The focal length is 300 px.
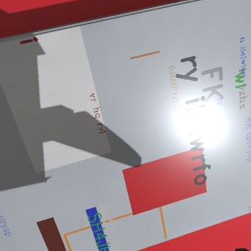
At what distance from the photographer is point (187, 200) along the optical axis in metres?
0.158

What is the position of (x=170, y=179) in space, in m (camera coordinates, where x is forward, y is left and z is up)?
(0.151, -0.023, -0.028)

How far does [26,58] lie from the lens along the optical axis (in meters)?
0.118

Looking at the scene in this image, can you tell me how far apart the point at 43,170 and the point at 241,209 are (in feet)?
0.373

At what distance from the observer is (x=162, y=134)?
14.1 cm

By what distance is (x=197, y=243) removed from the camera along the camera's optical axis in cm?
19.2

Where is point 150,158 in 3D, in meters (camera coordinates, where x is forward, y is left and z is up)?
(0.144, -0.012, -0.016)

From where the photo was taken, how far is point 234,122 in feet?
0.485

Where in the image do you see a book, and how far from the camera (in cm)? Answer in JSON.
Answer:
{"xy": [90, 134], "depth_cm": 13.3}

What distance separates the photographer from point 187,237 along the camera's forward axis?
0.618ft

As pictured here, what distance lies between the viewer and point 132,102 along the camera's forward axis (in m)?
0.133

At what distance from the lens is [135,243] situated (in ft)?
0.526
